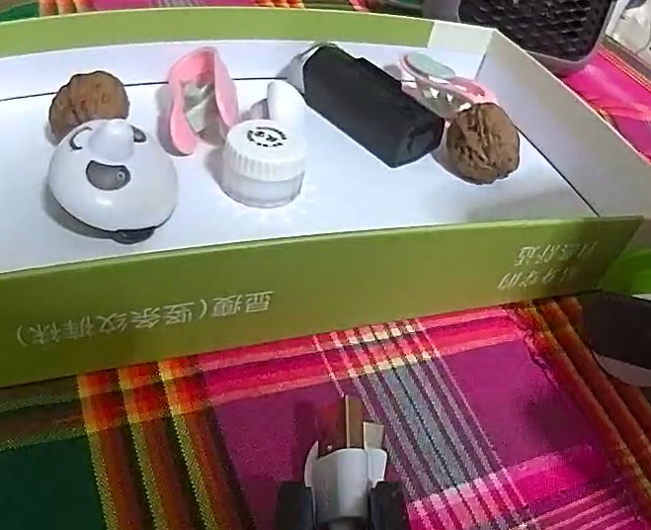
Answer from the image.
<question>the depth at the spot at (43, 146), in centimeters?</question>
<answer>19.9 cm</answer>
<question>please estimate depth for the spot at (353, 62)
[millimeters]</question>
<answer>242 mm</answer>
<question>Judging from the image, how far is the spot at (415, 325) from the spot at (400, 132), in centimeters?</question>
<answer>8.4 cm</answer>
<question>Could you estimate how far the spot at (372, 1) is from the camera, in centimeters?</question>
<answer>38.7 cm</answer>
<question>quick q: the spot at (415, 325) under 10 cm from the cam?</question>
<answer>No</answer>
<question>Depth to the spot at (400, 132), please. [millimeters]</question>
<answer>222 mm</answer>
